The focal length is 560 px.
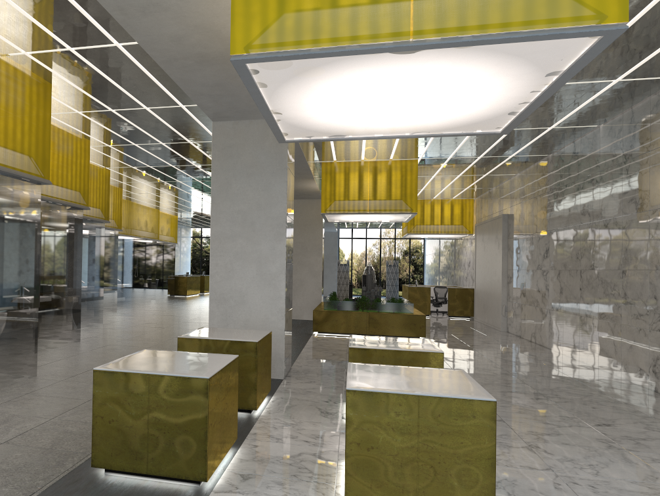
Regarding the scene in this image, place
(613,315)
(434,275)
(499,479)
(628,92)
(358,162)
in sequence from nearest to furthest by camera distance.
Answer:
(499,479) < (628,92) < (613,315) < (358,162) < (434,275)

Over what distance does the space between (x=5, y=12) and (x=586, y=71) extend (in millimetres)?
9940

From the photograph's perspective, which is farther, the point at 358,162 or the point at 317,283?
the point at 317,283

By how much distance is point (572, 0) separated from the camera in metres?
4.91

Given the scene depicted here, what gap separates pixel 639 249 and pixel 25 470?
12686 mm

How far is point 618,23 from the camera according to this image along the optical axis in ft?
16.1

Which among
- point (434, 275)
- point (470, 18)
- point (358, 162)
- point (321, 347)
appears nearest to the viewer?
point (470, 18)

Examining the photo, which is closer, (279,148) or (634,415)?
(634,415)

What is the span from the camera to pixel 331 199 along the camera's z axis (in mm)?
19525

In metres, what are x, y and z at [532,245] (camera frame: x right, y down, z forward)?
(6.54, -0.07, 20.86)

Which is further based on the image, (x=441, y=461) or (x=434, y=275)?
(x=434, y=275)

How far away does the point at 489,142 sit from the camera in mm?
17201

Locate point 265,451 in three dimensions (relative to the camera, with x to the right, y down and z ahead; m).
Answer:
(-0.79, 2.51, 6.88)

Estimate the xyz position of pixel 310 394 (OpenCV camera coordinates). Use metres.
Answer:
(-0.37, 2.64, 10.28)

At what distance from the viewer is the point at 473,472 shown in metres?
5.38

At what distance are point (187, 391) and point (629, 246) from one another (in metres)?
11.6

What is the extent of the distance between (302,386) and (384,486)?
5.63 meters

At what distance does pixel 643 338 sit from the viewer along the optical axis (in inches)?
524

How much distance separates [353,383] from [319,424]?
2.99m

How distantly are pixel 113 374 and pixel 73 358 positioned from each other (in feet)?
25.7

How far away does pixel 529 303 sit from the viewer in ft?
68.9

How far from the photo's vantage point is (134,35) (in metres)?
7.21

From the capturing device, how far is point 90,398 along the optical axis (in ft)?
28.7
